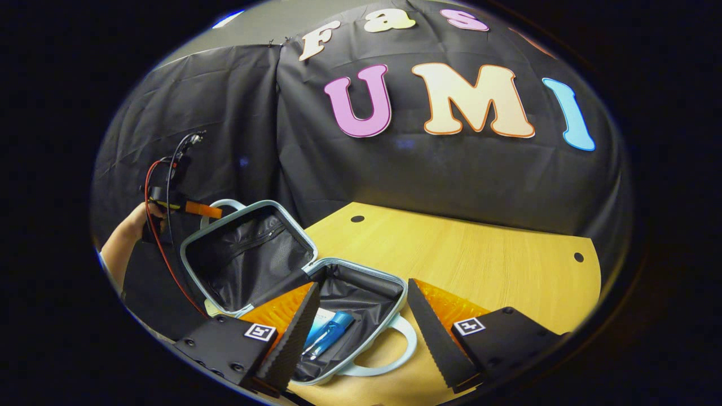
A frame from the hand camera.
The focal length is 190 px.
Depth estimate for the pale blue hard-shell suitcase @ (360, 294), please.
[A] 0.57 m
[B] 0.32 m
[B] 0.32 m
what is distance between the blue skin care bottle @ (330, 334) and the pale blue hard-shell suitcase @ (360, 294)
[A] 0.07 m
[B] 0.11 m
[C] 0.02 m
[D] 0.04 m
[B] 0.11 m
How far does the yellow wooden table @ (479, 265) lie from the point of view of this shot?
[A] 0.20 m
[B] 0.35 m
[B] 0.35 m
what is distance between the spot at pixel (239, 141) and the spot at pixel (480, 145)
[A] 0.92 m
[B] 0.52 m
[A] 0.92 m
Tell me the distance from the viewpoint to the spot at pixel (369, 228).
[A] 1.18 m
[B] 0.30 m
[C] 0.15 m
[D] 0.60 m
[D] 0.60 m
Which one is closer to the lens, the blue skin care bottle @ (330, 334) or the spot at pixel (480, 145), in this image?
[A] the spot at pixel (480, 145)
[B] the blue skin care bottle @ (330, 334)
[B] the blue skin care bottle @ (330, 334)
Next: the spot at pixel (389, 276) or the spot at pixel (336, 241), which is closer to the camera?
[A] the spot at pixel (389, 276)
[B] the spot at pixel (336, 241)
[A] the spot at pixel (389, 276)
